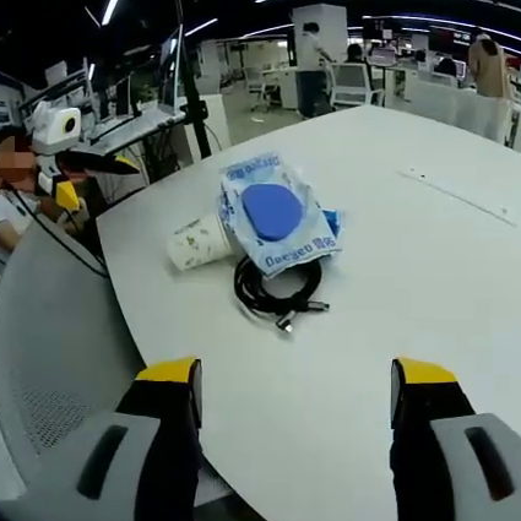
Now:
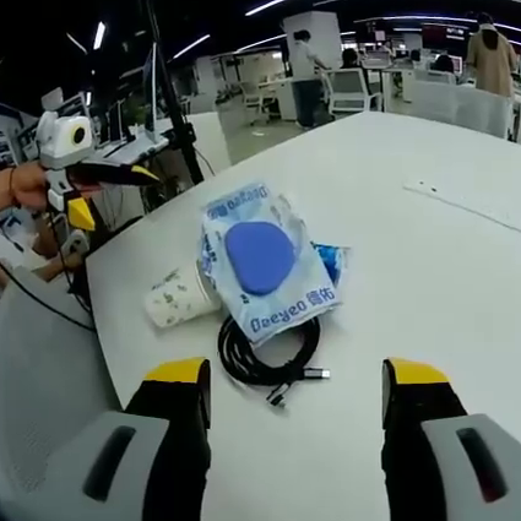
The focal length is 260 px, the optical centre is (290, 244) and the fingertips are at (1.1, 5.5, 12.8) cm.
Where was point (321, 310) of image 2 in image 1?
[325, 253]
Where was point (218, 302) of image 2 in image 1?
[236, 245]
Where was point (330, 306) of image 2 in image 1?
[331, 251]
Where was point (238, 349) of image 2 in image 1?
[250, 286]
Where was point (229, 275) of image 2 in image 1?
[246, 224]
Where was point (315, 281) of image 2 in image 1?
[319, 231]
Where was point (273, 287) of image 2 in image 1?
[284, 235]
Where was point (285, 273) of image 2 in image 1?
[294, 225]
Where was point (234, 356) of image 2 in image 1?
[247, 290]
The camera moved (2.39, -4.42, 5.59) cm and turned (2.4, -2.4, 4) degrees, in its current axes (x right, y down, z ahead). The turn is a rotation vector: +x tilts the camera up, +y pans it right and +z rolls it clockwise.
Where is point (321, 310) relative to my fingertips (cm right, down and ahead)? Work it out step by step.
Same point in image 1: (325, 253)
Lens distortion: small
Corrected for the turn = (325, 253) rotated by (-2.4, 2.4, -4) degrees = (337, 261)
Disparity in y = 261 - 310 = -49 px
Pixels from centre = 261 - 244 = 17 px
Depth = (focal length × move down - pixels from centre × move ahead) / disparity = (260 × (-4.42) - 17 × 5.59) / (-49) = (-1149.2 - 95.03) / (-49) = -1244.23 / (-49) = 25.4 cm
Right of the camera ≈ 3.1 cm
Down from the camera ≈ 6.7 cm
From the fingertips = (right, down, depth) - fingertips = (3.1, 6.7, 25.4) - (1.1, 5.5, 12.8) = (2.0, 1.2, 12.6) cm
Would closing now pinch that exact spot? no
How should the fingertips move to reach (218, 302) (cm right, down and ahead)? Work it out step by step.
Same point in image 1: (236, 245)
Lens distortion: small
Corrected for the turn = (236, 245) rotated by (-2.4, 2.4, -4) degrees = (248, 259)
Disparity in y = 259 - 302 = -43 px
Pixels from centre = 259 - 244 = 15 px
Depth = (focal length × move down - pixels from centre × move ahead) / disparity = (260 × (-4.42) - 15 × 5.59) / (-43) = (-1149.2 - 83.85) / (-43) = -1233.05 / (-43) = 28.7 cm
Right of the camera ≈ -8.3 cm
Down from the camera ≈ 6.7 cm
From the fingertips = (right, down, depth) - fingertips = (-8.3, 6.7, 28.7) - (1.1, 5.5, 12.8) = (-9.4, 1.2, 15.9) cm
Would closing now pinch that exact spot? no
